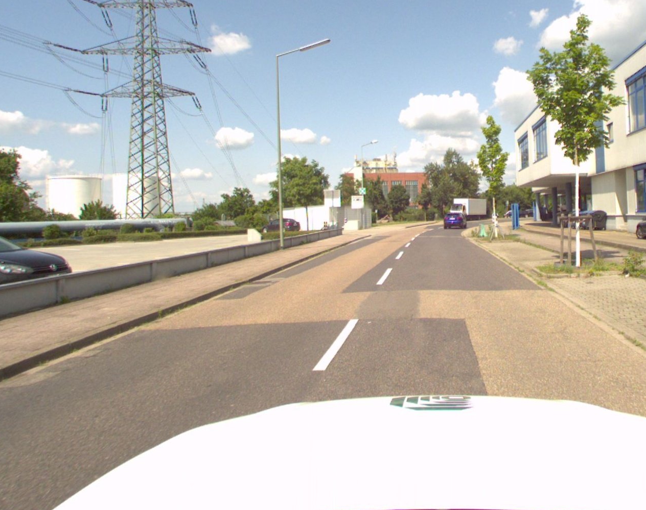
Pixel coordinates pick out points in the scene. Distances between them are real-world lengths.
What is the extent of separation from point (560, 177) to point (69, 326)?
3630 cm

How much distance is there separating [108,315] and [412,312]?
450 centimetres

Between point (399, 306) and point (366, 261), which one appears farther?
point (366, 261)

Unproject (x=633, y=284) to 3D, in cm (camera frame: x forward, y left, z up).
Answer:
(868, -600, -60)

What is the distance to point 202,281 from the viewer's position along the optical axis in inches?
467

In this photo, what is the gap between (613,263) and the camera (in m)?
11.0

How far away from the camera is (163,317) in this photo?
8.30 m

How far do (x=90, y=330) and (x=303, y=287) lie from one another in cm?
409

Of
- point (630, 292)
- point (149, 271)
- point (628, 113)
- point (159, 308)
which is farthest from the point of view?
point (628, 113)

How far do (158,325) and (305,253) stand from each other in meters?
12.5

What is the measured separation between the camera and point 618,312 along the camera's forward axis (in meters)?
6.53

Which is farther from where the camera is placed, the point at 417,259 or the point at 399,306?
the point at 417,259

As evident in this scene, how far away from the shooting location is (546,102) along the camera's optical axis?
11377 millimetres

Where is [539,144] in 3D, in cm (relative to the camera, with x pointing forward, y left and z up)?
(4002, -1907, 950)

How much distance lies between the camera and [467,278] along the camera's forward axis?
35.2ft

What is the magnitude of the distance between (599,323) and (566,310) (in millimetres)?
977

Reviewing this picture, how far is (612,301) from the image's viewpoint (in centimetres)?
724

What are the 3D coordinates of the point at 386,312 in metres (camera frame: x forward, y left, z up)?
(7.04, -0.94, -0.80)

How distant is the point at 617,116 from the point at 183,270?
28.1 metres

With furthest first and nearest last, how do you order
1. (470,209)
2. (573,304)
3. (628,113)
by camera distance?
1. (470,209)
2. (628,113)
3. (573,304)

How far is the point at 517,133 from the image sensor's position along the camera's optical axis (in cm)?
5036

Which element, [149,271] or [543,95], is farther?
[149,271]

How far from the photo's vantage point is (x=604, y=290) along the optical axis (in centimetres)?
834
